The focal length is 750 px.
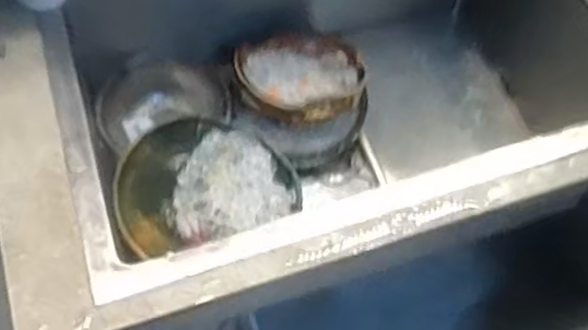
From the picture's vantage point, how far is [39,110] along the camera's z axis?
970 mm

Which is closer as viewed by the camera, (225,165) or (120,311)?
(120,311)

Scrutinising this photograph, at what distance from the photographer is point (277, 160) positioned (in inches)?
47.38

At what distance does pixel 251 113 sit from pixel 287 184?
194 millimetres

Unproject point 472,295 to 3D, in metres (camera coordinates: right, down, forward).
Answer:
(0.399, 0.289, 1.692)

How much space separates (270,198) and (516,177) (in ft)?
1.24

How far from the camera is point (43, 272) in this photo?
874mm

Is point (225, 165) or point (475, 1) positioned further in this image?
point (475, 1)

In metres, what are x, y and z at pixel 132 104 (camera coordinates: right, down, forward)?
(-0.288, -0.110, 1.356)

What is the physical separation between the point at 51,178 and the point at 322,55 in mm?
555

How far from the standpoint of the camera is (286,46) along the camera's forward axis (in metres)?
1.33

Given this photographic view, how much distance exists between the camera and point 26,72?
1.00 metres

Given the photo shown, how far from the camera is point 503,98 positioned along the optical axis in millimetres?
1425

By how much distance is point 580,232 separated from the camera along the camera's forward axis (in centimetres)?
173.0

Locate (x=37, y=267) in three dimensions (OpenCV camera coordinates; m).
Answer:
(-0.291, 0.115, 0.875)

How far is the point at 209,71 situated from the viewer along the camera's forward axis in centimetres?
140.6

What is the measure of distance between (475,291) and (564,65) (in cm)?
62.3

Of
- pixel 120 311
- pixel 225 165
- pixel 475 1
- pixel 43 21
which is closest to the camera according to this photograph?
pixel 120 311

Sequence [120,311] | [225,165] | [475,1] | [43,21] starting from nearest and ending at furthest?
[120,311], [43,21], [225,165], [475,1]

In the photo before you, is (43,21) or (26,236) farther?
(43,21)

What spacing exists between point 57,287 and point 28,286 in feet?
0.10

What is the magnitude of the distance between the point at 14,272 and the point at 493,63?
0.97 meters

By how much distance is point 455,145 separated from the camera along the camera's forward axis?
141.7 centimetres
